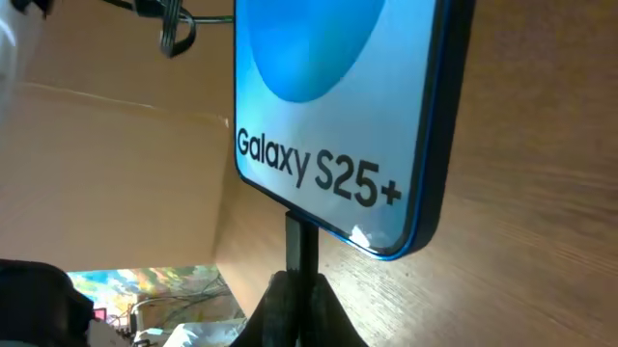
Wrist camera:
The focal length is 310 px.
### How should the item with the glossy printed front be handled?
Hold it gently by its edges so the glossy front doesn't get scratched or smudged.

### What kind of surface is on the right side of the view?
It is a brown surface that looks like wood.

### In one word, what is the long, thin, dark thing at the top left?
Cable

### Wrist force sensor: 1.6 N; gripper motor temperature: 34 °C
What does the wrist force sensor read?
It reads 1.6 N.

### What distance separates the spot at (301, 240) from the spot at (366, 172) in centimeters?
3.8

